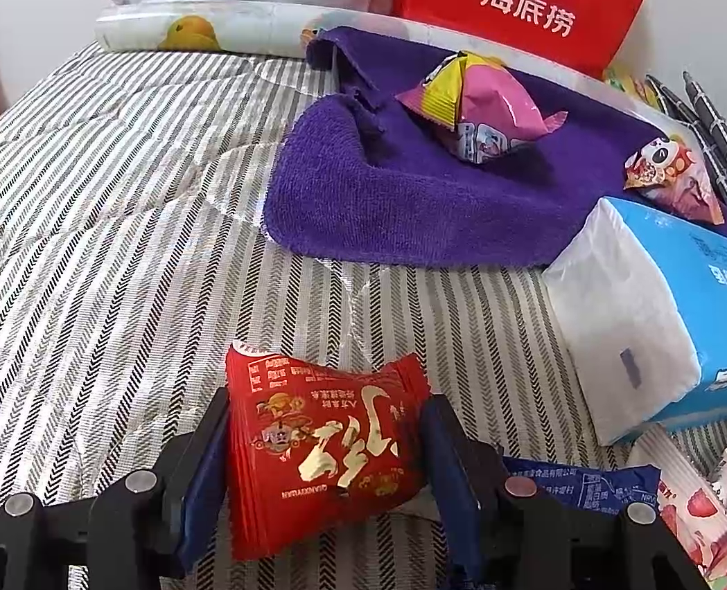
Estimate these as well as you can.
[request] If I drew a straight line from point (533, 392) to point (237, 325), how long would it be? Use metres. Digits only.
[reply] 0.112
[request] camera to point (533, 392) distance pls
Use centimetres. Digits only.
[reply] 15.1
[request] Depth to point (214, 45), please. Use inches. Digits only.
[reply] 11.1
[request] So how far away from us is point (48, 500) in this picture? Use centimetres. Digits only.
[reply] 8.6
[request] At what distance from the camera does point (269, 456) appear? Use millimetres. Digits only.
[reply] 89
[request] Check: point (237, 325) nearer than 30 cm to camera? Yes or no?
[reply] Yes.
